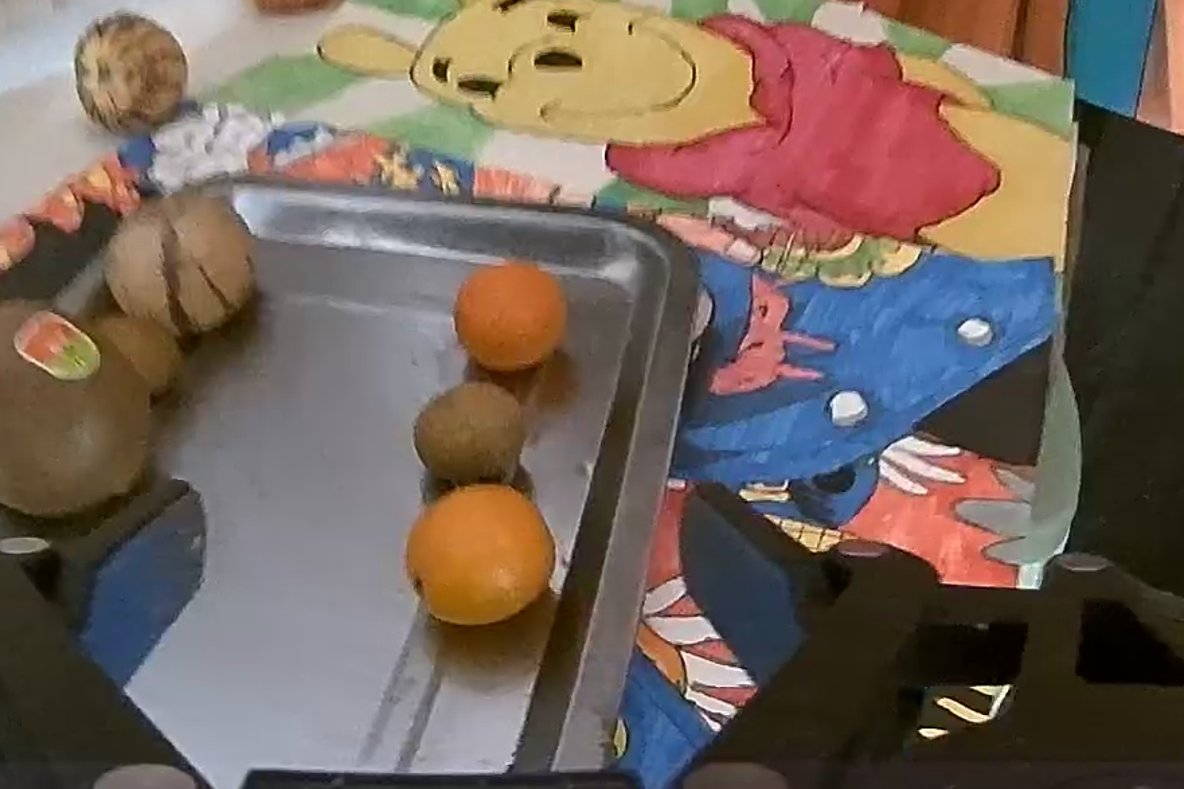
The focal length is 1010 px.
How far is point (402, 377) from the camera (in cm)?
30.0
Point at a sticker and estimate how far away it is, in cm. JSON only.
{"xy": [59, 350], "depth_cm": 24.6}
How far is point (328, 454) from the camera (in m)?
0.28
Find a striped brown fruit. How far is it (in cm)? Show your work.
Pixel: (179, 264)
Edge pixels: (102, 278), (253, 257)
Size in the image = √((253 − 102)² + (278 − 257)²) = 152 px
Actual size ≈ 4.9 cm
Depth = focal length × actual size ÷ size in the image = 1010 × 4.9 ÷ 152 = 32.6 cm
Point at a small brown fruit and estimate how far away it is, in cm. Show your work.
Pixel: (468, 436)
Edge pixels: (413, 440), (525, 429)
Size in the image = √((525 − 413)² + (440 − 429)²) = 113 px
Actual size ≈ 2.9 cm
Depth = focal length × actual size ÷ size in the image = 1010 × 2.9 ÷ 113 = 25.9 cm
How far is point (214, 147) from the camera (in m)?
0.42
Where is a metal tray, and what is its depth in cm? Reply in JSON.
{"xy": [647, 301], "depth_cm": 30.7}
